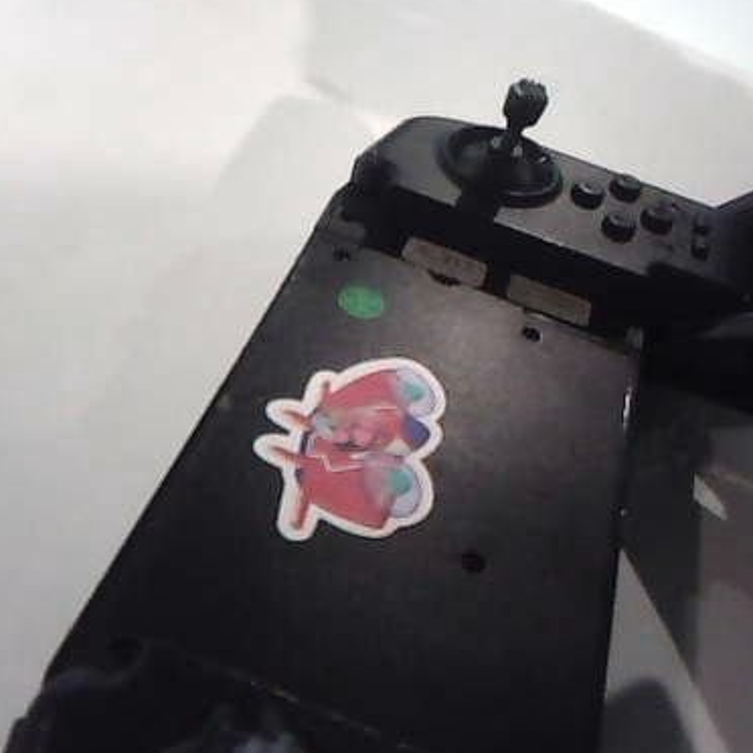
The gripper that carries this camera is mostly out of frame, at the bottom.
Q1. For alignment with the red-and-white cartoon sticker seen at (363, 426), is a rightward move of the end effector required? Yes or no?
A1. Yes.

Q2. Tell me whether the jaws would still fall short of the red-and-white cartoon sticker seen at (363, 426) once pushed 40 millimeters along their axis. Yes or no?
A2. Yes.

